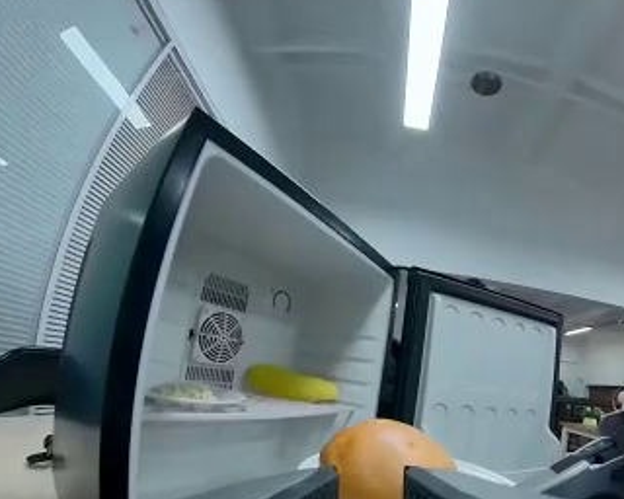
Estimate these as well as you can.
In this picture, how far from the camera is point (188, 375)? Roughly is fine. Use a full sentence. Point (188, 375) appears at a camera distance of 41 centimeters.
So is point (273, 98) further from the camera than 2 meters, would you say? Yep.
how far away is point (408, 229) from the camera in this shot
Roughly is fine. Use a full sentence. The depth of point (408, 229) is 288 centimeters.
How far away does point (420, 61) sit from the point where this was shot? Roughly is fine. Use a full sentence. Measured from the camera, point (420, 61) is 166 centimeters away.
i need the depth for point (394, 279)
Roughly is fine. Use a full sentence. Point (394, 279) is at a depth of 50 centimeters.
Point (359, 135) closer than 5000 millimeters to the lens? Yep.
